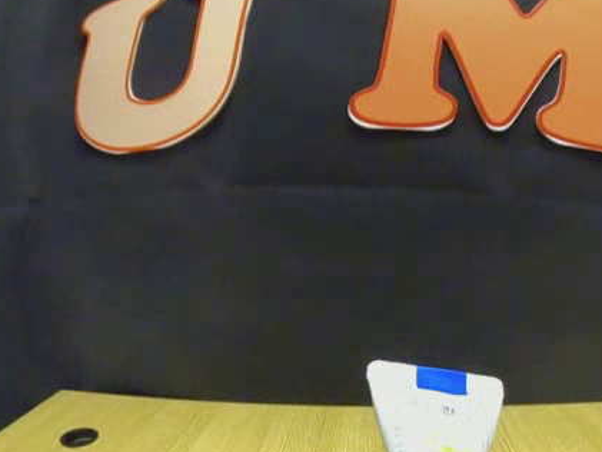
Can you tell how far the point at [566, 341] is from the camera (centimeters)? 49.9 cm
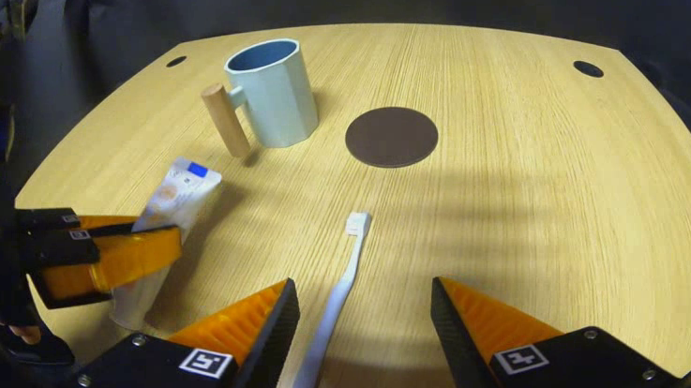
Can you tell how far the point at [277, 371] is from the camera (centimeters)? 10.1 cm
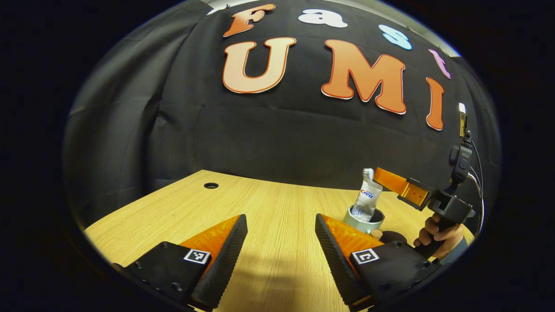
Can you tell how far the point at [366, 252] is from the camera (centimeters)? 5.9 cm
